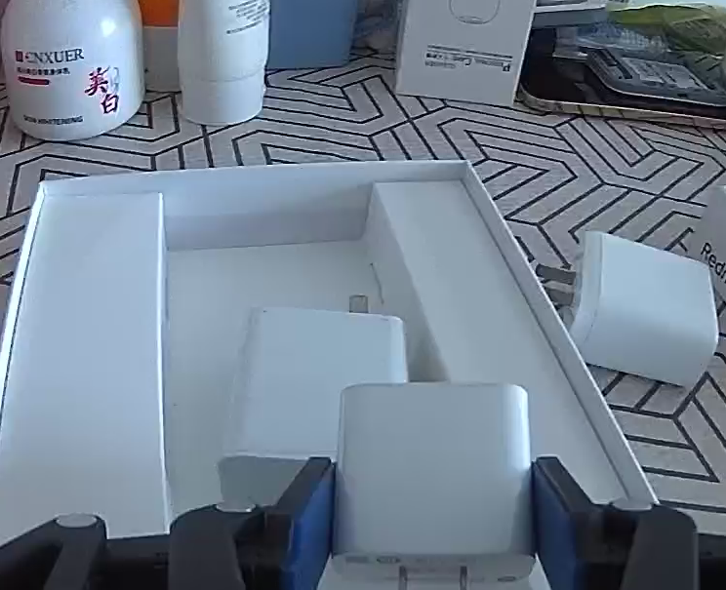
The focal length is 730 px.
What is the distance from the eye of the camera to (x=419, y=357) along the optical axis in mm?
232

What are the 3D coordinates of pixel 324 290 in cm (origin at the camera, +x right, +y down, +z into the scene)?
(-1.5, -0.2, 27.6)

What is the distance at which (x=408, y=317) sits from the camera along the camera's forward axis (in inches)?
9.66

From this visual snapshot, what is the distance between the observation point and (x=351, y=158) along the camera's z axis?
1.166 ft

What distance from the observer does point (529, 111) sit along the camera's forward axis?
41.6 centimetres

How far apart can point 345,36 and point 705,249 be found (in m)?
0.244

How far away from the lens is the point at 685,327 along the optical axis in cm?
24.1

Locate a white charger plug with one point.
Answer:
(435, 462)

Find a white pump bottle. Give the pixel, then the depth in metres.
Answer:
(72,43), 0.312 metres

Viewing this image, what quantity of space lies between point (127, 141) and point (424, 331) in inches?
8.08

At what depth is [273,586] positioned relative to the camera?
0.308 feet

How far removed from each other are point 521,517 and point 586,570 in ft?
0.095

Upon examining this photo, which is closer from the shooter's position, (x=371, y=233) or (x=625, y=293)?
(x=625, y=293)

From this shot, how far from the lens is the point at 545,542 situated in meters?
0.116

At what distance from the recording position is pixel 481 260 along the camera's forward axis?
0.827 ft

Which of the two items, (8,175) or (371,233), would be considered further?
(8,175)

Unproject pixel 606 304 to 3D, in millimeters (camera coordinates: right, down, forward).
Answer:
(84, 3, 244)

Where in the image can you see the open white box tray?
[77, 326]

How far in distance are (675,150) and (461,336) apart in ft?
0.848

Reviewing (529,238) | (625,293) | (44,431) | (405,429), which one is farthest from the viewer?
(529,238)
